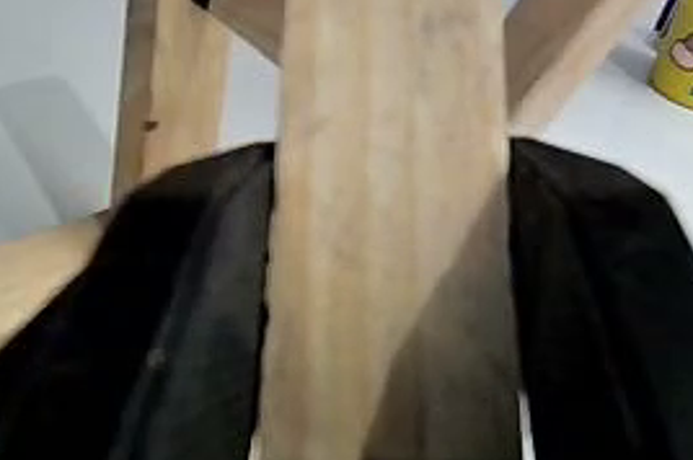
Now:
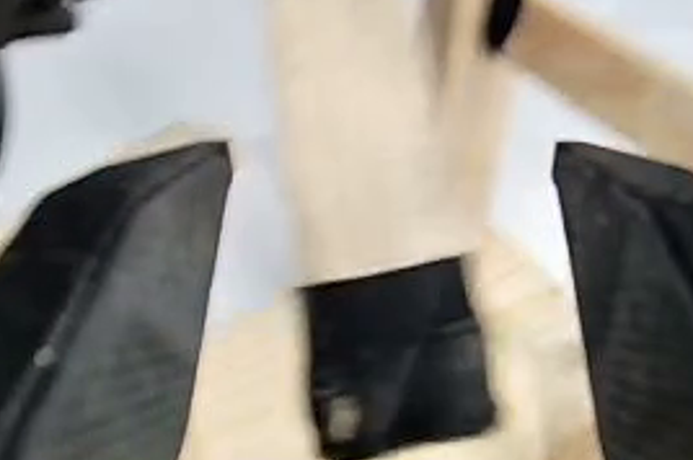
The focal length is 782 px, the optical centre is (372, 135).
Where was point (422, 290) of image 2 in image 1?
moved
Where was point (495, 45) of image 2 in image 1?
out of view
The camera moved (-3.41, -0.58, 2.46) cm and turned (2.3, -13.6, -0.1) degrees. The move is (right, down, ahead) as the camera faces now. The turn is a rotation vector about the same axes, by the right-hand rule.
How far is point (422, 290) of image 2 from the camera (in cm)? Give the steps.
In image 1: it moved, so can't triangulate
Depth ≈ 13.8 cm
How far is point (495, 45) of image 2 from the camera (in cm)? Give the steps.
In image 1: out of view, so can't triangulate
Depth ≈ 25.8 cm
